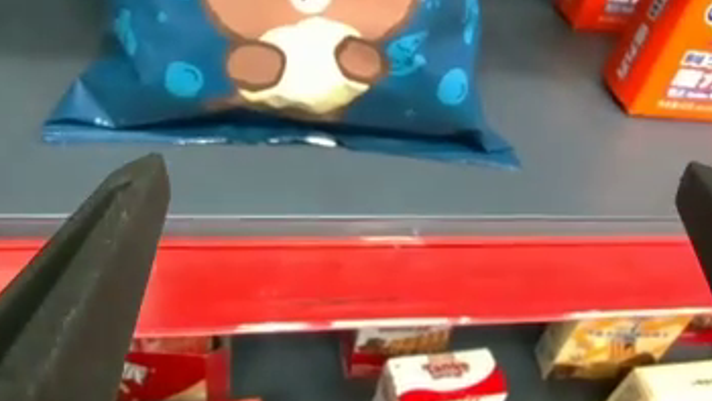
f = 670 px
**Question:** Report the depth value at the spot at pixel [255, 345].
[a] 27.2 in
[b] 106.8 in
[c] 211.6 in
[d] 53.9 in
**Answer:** a

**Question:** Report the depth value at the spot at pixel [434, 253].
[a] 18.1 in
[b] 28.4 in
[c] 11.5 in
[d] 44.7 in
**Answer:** c

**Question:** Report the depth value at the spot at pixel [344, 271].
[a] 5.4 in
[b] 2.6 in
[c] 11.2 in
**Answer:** c

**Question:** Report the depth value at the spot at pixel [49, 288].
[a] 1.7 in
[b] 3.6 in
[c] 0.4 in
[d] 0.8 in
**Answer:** b

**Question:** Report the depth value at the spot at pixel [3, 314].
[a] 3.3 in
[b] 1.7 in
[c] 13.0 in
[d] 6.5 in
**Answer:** a

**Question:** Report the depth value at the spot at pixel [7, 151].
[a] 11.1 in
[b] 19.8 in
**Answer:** a

